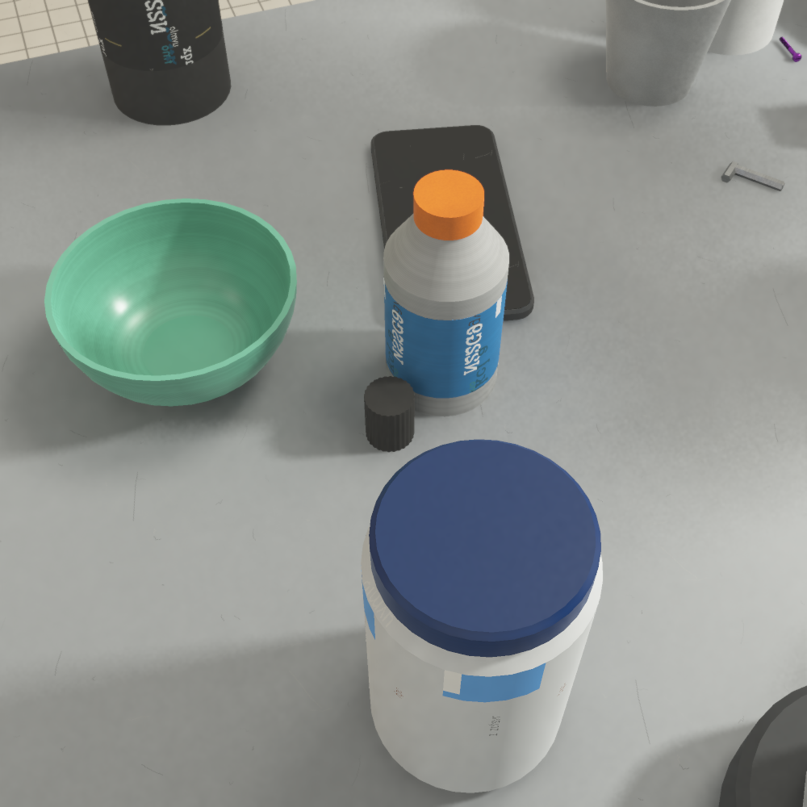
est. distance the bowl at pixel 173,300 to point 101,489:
4.6 in.
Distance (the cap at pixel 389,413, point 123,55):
11.7 in.
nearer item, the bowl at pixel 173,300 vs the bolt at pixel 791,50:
The bowl.
